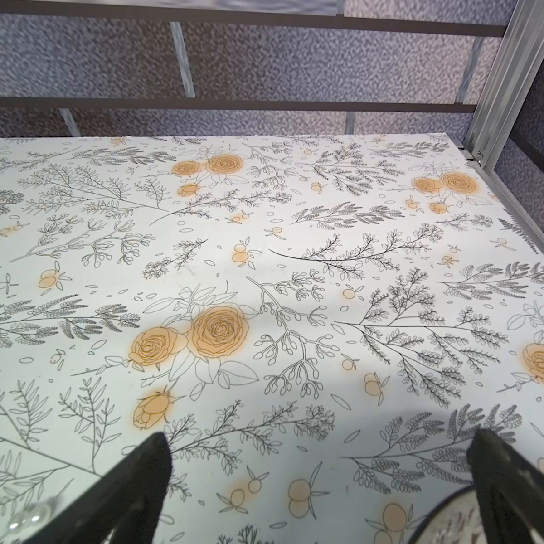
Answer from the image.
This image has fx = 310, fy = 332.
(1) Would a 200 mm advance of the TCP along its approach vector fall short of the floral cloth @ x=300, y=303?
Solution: No
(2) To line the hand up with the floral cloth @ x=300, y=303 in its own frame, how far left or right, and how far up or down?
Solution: It's 14 mm left and 30 mm down in the gripper's frame.
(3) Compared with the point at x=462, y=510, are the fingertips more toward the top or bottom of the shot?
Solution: The fingertips are closer to the top edge than the point at x=462, y=510.
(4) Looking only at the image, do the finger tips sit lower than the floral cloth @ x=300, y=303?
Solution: Yes.
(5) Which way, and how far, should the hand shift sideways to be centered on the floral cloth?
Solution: Looks like 14 mm left.
